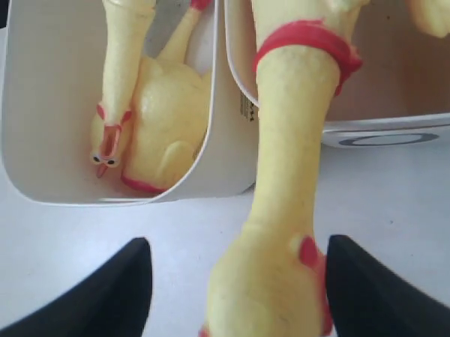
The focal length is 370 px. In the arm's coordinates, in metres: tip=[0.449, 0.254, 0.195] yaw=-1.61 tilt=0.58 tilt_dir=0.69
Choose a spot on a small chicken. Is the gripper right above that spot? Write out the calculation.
Small chicken: pixel (151, 120)
Going straight down, the gripper lands at: (263, 250)
Offset right in the image ≈ -0.141 m
Offset up in the image ≈ 0.081 m
Image right, in the arm's axes = (cos(yaw), sin(yaw)) = (cos(-1.61), sin(-1.61)) = (-0.039, -0.999)
Image up, in the arm's axes = (-sin(yaw), cos(yaw)) = (0.999, -0.039)
Move = offset right * image right + offset up * image up = -0.141 * (-0.039, -0.999) + 0.081 * (0.999, -0.039) = (0.086, 0.138) m
Target = tip + move = (0.449, 0.254) + (0.086, 0.138) = (0.535, 0.392) m
Length of the move = sqrt(0.086^2 + 0.138^2) = 0.163 m
Lined up (within 0.02 m)? 0.163 >= 0.02, so no
